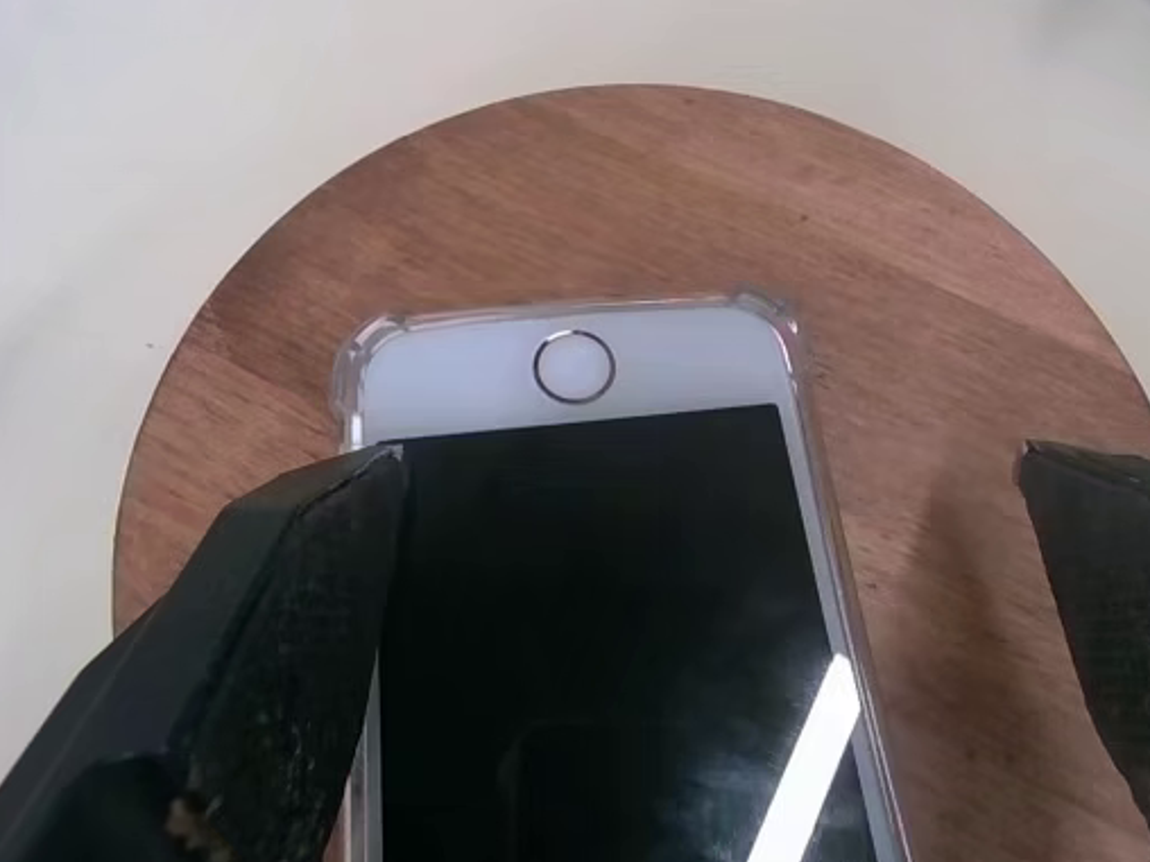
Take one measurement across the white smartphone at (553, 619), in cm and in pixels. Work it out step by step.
Real size ≈ 5.3 cm
Opposite edges: (387, 624), (855, 612)
Size in the image = √((855 − 387)² + (624 − 612)²) = 468 px
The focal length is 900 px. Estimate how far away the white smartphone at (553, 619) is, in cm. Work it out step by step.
Depth = focal length × real size ÷ size in the image = 900 × 5.3 ÷ 468 = 10.2 cm
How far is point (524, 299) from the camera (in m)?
0.13
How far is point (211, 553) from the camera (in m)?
0.07
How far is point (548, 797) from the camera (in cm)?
9.1
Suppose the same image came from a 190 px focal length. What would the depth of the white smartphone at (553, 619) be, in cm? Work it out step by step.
Depth = focal length × real size ÷ size in the image = 190 × 5.3 ÷ 468 = 2.2 cm
